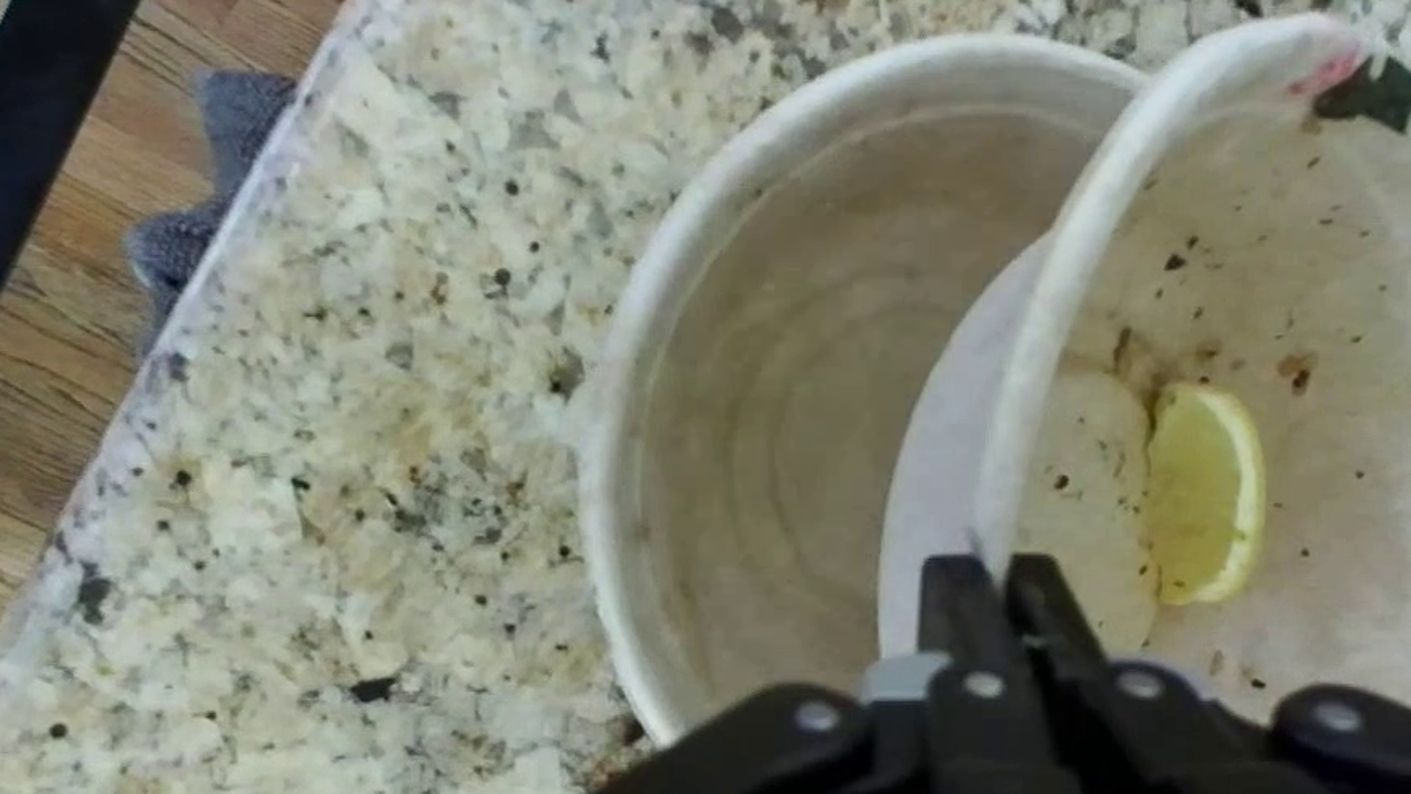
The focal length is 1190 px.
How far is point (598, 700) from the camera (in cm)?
33.0
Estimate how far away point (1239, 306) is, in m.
0.246
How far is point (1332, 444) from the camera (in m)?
0.252
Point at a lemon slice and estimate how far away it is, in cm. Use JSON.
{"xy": [1203, 510], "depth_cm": 24.8}
